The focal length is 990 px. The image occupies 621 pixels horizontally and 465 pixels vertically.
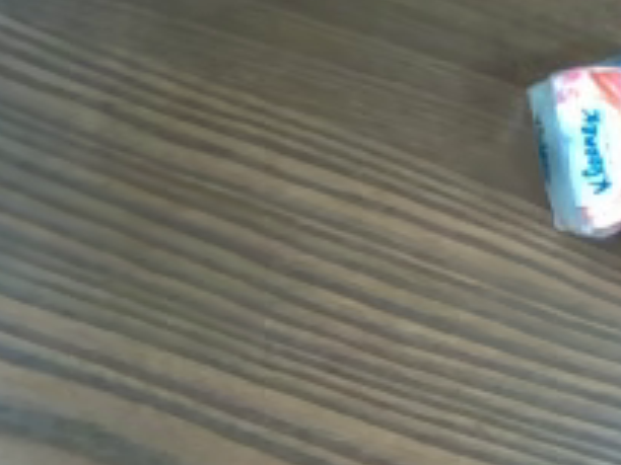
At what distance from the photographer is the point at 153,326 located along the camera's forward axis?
0.327m

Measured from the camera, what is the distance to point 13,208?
32.3cm

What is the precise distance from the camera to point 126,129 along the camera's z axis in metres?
0.331

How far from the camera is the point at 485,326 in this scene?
0.346 m

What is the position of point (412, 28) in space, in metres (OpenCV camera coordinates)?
(0.037, -0.071, 0.351)

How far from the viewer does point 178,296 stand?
0.329 meters

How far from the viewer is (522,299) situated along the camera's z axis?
34.9cm

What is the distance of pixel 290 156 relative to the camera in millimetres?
339

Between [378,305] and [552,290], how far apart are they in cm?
6.5

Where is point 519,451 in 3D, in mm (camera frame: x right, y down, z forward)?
(75, 79, 344)

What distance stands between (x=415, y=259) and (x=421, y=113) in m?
0.051

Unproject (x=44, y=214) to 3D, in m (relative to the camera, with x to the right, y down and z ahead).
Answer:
(-0.081, -0.005, 0.325)

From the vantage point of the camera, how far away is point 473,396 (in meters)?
0.343

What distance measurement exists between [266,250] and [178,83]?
6.1 cm

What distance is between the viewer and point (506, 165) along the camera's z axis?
1.156 feet
